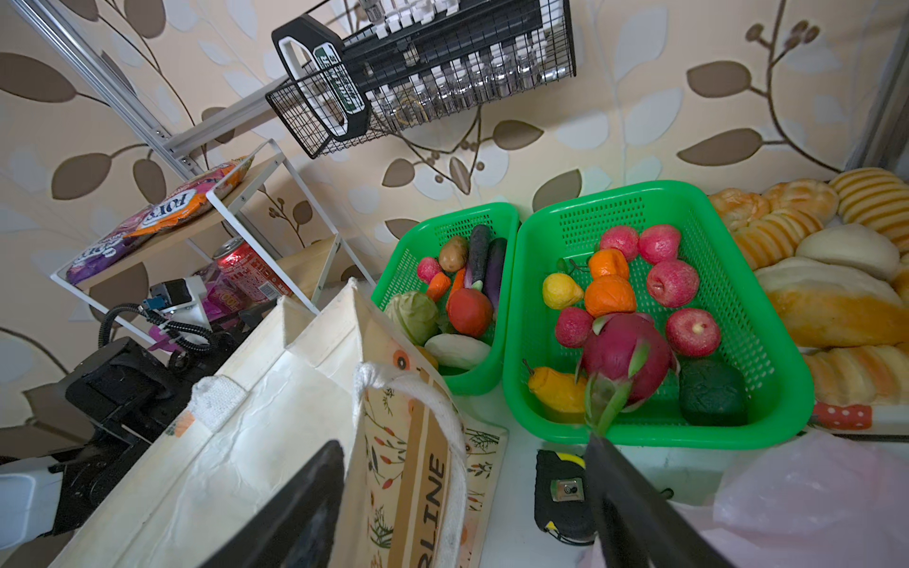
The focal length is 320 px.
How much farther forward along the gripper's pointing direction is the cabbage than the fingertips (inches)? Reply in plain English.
Measured along the approach axis, the fingertips are short of the cabbage by 14.9 in.
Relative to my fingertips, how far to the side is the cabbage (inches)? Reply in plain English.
Centering the tool tip on the cabbage calls for a sideways translation of 3.3 in to the left.
